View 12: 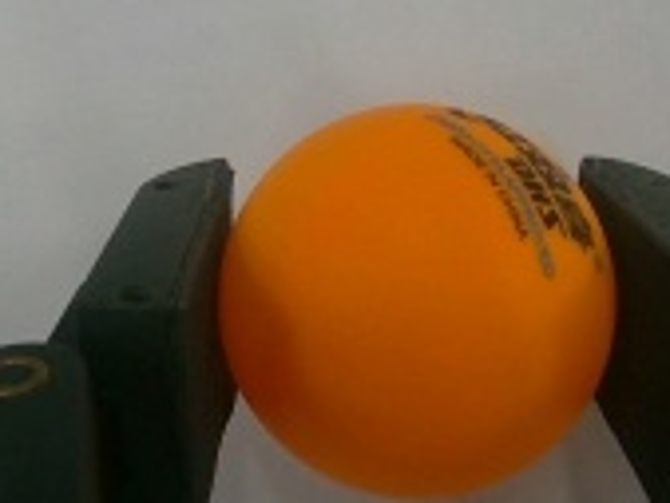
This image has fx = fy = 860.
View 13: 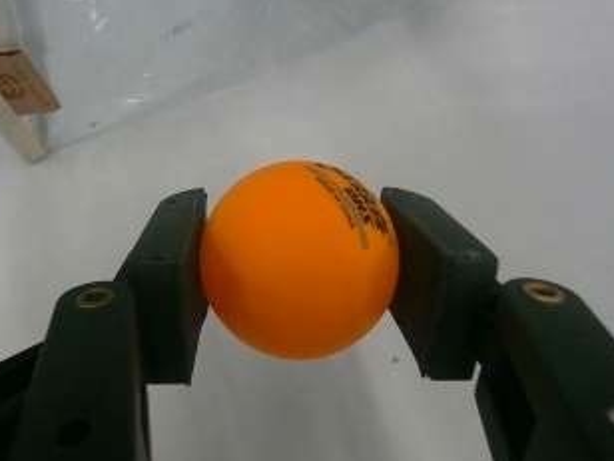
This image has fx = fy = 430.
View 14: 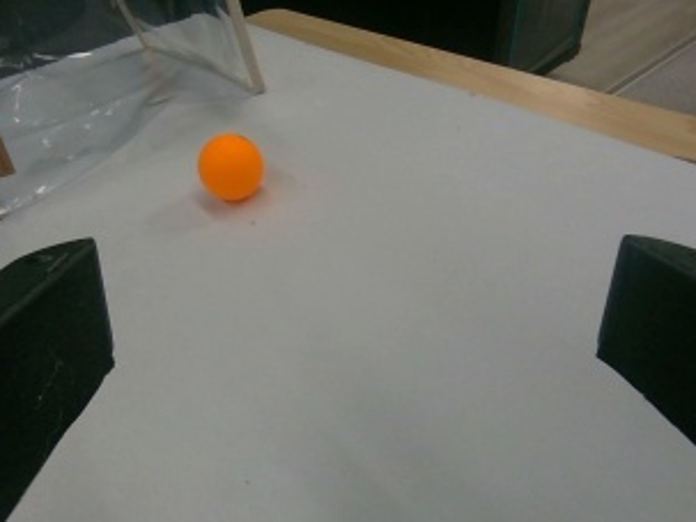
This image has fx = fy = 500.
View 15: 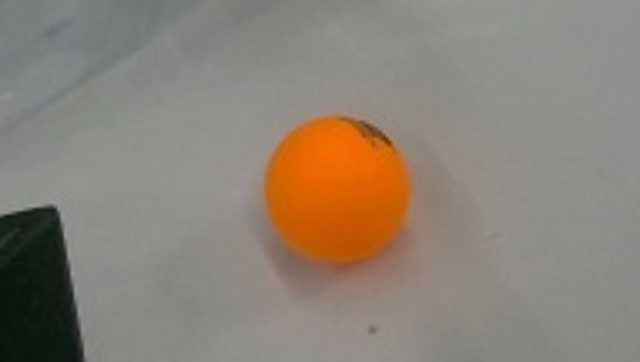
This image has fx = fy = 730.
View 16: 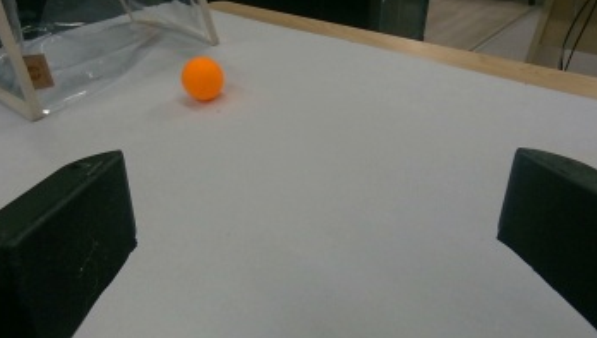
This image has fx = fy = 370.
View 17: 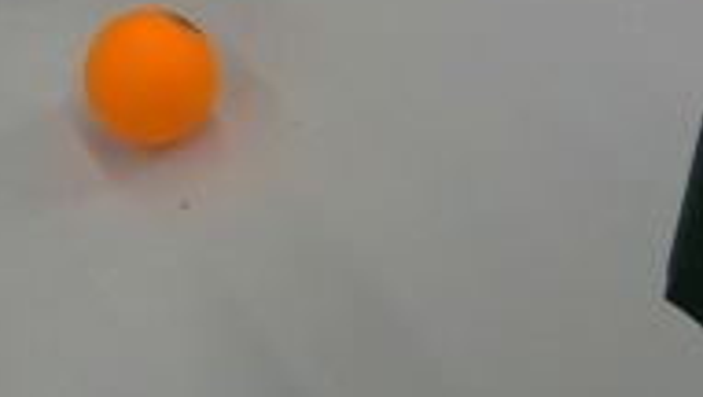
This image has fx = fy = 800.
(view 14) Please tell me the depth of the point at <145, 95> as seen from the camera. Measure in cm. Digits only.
44.1
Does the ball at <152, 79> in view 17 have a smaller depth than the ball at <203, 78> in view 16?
yes
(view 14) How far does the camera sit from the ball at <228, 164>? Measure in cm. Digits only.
29.1
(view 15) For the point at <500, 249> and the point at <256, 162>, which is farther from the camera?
point at <256, 162>
